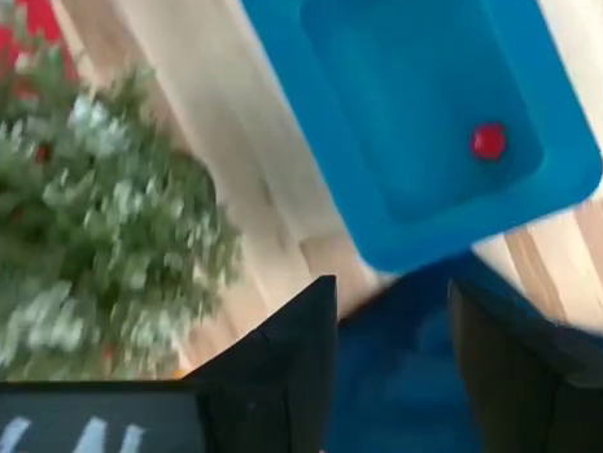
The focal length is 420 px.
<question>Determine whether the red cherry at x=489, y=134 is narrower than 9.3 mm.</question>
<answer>No</answer>
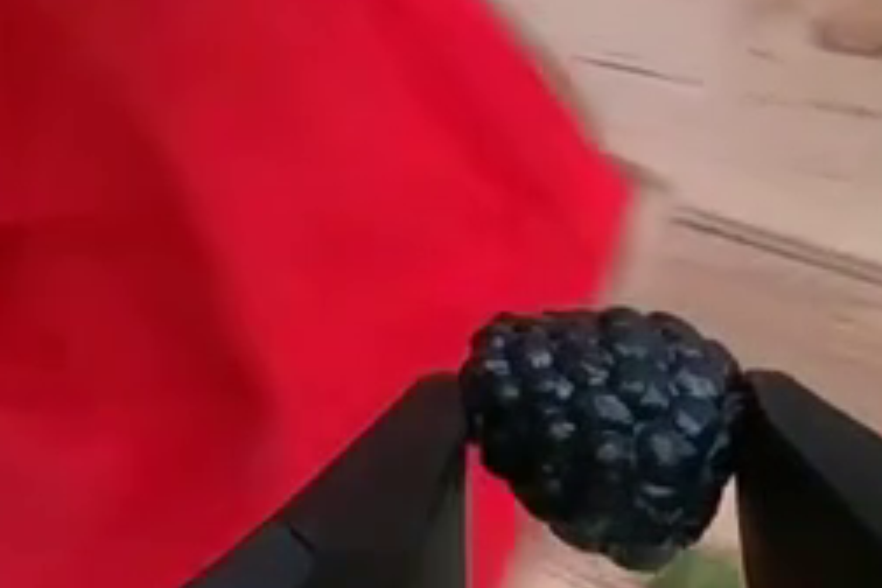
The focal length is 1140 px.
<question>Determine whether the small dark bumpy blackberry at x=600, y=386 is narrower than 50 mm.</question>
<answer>Yes</answer>
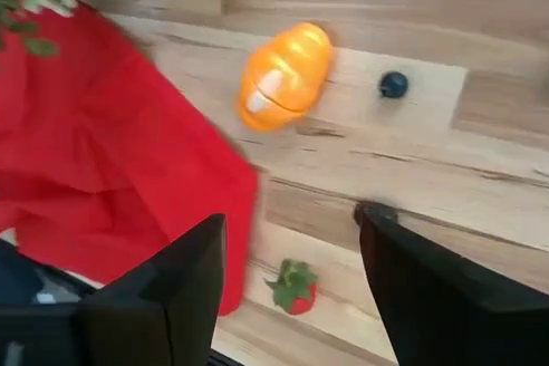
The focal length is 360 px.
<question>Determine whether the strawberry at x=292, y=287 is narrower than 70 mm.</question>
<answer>Yes</answer>
